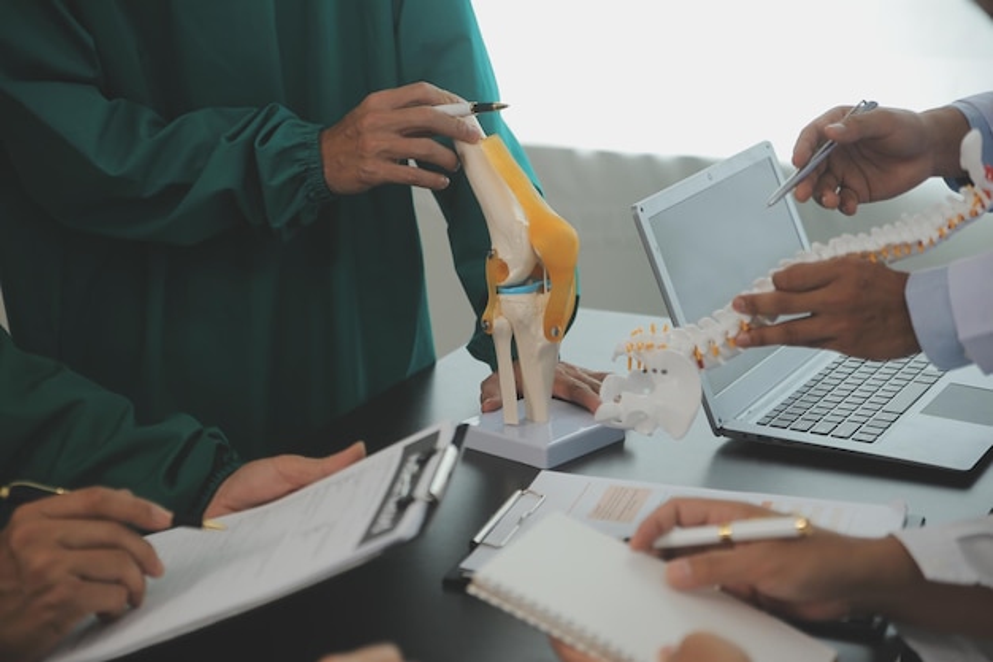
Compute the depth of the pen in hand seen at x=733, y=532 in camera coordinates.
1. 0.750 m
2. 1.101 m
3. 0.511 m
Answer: 2
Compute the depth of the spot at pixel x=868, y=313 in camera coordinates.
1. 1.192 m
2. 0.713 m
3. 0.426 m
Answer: 1
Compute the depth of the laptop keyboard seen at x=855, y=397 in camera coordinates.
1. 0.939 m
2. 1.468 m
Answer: 2
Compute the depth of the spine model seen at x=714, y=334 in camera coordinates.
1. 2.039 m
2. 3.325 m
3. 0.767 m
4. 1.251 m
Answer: 4
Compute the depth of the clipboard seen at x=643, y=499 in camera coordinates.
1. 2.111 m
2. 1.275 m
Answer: 2
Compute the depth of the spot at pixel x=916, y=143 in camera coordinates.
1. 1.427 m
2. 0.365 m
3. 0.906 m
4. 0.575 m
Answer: 1
